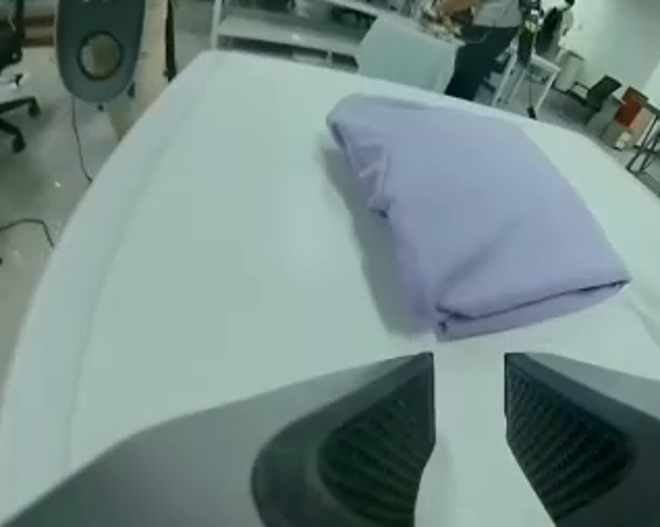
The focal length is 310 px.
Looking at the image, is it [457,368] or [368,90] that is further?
[368,90]

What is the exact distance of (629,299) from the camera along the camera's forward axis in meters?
0.20

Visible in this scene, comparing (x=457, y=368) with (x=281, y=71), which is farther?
(x=281, y=71)

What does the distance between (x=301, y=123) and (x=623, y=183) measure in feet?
1.80

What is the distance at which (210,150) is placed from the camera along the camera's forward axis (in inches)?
10.20

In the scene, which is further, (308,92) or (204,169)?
(308,92)

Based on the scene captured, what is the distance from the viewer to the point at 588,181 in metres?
0.34

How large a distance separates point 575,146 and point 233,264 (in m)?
0.61

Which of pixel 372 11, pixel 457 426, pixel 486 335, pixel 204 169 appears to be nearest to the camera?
pixel 457 426

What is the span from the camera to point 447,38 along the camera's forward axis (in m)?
1.81

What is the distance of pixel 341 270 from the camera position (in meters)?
0.20

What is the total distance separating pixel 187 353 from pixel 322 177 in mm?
159

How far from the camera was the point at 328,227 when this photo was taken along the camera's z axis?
21.9cm

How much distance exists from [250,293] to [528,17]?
2.34m

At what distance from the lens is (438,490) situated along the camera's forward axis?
12.2cm

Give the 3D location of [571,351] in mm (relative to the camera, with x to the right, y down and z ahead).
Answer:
(151, 67, 165)

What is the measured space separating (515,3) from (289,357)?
238.2cm

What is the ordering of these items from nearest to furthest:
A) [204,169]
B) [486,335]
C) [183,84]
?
[486,335]
[204,169]
[183,84]

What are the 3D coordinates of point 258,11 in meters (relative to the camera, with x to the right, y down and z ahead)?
(-1.034, -2.675, 3.009)

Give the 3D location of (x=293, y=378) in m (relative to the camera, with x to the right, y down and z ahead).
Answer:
(-0.018, 0.053, 0.153)

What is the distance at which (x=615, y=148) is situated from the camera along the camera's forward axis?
10.487 ft

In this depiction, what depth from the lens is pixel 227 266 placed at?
19.0 centimetres

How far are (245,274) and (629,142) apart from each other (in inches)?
233.99
